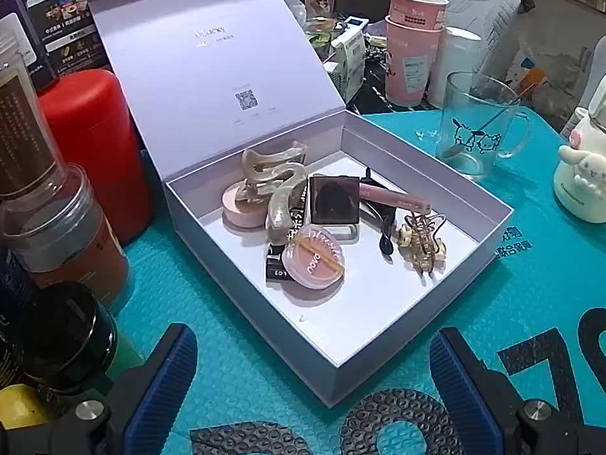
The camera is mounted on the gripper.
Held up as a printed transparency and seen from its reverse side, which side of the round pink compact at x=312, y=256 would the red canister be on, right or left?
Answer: Right.
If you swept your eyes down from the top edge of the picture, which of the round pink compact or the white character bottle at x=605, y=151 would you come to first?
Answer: The white character bottle.
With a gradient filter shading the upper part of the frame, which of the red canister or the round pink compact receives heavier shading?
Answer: The red canister.
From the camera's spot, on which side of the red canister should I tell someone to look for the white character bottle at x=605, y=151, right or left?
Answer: Right.
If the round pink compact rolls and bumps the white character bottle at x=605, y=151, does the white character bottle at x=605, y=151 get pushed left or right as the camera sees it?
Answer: Right.
